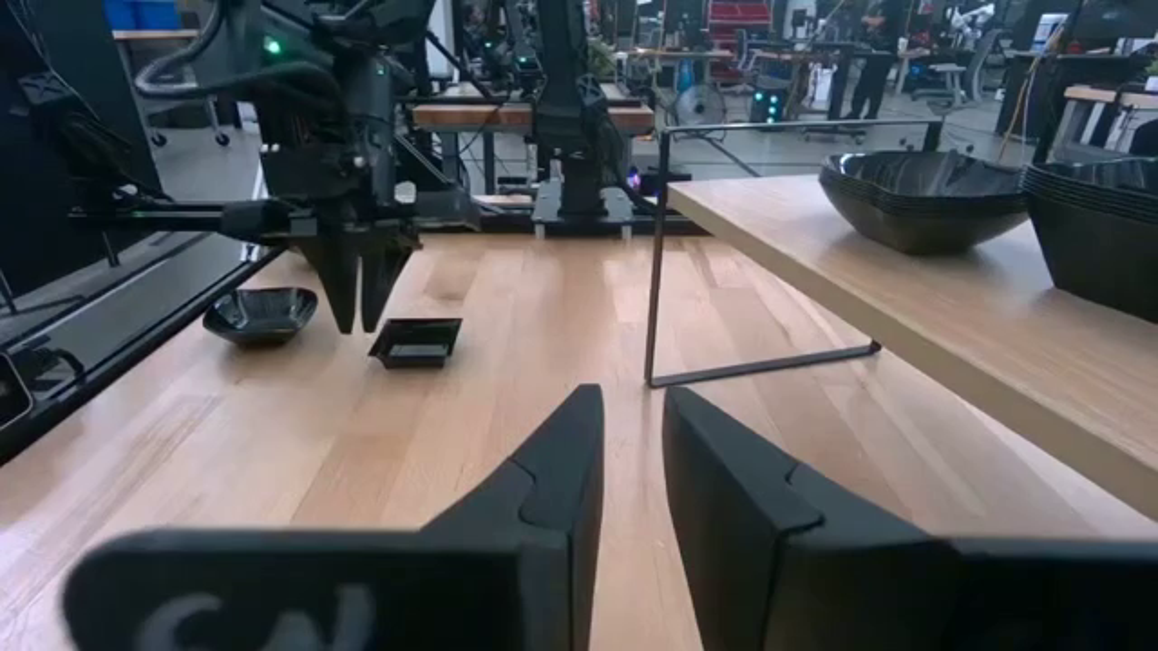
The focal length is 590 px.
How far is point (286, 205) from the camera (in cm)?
41.8
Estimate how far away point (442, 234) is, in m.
0.816
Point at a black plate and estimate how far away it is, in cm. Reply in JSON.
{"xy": [256, 317], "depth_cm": 53.7}
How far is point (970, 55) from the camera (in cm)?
375.1
